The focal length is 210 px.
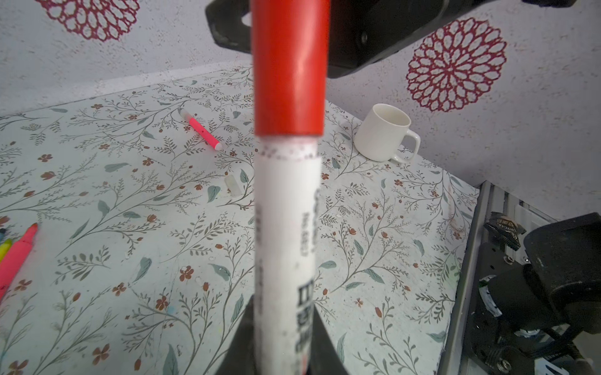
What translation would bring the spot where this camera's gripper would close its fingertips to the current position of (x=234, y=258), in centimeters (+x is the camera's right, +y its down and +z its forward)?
(-6.3, 4.0, 18.4)

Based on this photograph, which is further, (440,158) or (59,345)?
(440,158)

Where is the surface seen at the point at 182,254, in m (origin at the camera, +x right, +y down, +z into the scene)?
(-0.129, 0.083, 0.271)

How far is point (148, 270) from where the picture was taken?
252 millimetres

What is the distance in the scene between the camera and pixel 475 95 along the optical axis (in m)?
0.45

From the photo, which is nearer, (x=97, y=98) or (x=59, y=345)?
(x=59, y=345)

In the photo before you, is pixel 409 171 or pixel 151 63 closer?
pixel 409 171

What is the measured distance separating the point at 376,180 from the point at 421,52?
30.8 cm

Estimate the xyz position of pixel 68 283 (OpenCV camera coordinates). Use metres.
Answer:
(-0.234, 0.101, 0.229)

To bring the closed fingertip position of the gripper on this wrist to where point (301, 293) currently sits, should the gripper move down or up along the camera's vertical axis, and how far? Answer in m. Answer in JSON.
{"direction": "up", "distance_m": 0.027}

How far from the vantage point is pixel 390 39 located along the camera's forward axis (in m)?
0.10

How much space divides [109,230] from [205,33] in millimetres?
546

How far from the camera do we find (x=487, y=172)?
19.35 inches

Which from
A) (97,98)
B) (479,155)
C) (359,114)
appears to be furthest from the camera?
(359,114)

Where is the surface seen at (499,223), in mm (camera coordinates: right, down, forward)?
(394, 65, 382)

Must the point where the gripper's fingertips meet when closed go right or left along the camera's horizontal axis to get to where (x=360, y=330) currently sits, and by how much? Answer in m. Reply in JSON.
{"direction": "right", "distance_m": 0.094}

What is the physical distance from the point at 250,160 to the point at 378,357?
330 millimetres

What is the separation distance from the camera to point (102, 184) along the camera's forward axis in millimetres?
314

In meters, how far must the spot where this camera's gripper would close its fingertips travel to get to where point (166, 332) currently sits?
0.20

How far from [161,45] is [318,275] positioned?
0.61 metres

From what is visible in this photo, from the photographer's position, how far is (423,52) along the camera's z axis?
48.0cm

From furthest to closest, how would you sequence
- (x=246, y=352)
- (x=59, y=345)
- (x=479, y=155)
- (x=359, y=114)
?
1. (x=359, y=114)
2. (x=479, y=155)
3. (x=59, y=345)
4. (x=246, y=352)

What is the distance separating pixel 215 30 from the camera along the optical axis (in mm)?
101

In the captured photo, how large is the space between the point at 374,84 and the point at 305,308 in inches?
25.55

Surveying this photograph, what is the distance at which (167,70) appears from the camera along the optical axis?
0.56m

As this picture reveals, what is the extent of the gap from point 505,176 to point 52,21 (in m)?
0.96

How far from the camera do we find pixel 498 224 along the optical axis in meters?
0.38
